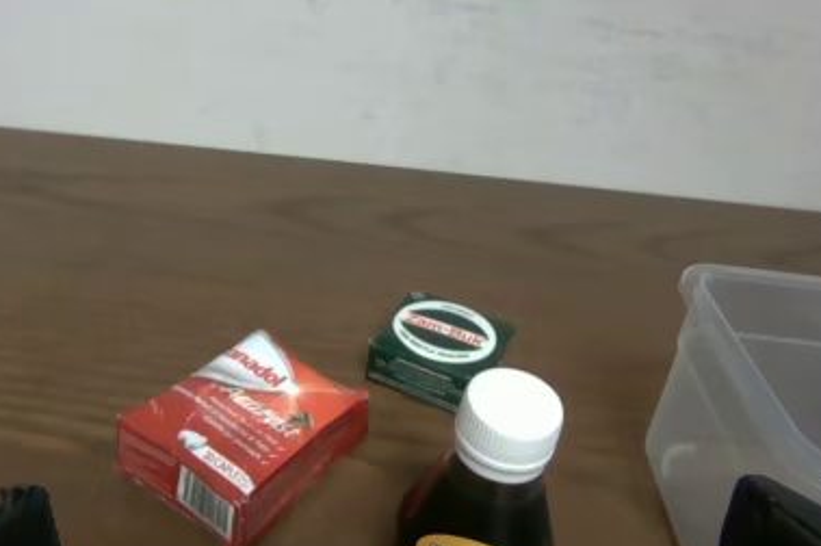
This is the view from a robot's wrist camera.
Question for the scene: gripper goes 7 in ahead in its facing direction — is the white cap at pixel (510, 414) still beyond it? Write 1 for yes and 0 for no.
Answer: 0
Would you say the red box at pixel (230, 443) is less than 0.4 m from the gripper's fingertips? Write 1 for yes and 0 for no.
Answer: 1
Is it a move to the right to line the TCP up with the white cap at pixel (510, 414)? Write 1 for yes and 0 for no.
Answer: 1
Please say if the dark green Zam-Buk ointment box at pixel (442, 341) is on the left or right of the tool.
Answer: right
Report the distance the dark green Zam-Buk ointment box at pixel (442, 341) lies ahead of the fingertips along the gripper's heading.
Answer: approx. 9.7 in
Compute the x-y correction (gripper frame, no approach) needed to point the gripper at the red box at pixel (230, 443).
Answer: left 2.2 in and down 4.5 in
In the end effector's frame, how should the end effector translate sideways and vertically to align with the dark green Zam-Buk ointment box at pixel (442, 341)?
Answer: right 1.4 in and down 5.0 in
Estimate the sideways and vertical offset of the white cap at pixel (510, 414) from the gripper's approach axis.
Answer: right 1.6 in and down 2.2 in
